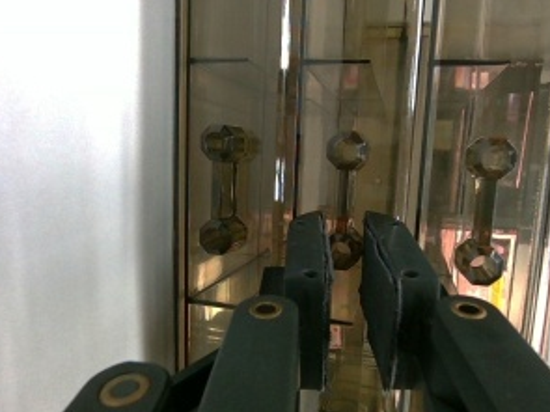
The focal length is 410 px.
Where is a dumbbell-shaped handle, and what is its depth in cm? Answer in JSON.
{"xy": [228, 142], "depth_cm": 10.9}
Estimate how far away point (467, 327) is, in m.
0.064
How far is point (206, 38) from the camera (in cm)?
11.4
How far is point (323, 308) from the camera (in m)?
0.078
